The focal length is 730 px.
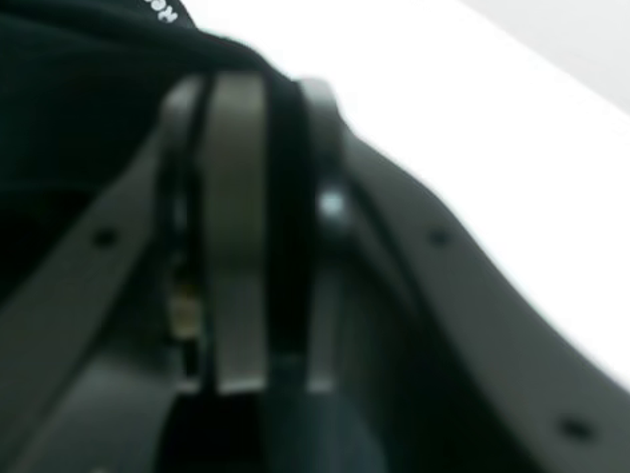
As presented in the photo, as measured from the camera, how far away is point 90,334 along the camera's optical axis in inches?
2.75

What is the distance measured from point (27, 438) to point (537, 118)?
1.820 ft

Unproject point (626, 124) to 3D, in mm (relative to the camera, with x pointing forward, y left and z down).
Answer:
(613, -256, -93)

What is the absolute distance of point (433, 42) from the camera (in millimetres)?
553

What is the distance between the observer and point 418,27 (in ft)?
1.816

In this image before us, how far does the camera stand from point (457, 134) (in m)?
0.518

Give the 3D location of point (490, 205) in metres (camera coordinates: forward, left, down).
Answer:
(0.504, -0.118, -0.023)

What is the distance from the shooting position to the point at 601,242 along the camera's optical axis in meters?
0.537

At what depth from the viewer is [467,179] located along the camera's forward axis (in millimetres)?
505

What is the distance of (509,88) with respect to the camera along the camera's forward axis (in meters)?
0.568

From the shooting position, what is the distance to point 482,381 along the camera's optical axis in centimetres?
6.5

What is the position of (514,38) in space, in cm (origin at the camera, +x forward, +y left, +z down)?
(60.4, -16.5, -16.5)

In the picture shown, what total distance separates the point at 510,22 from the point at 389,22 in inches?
5.41

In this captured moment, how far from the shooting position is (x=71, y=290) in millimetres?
76
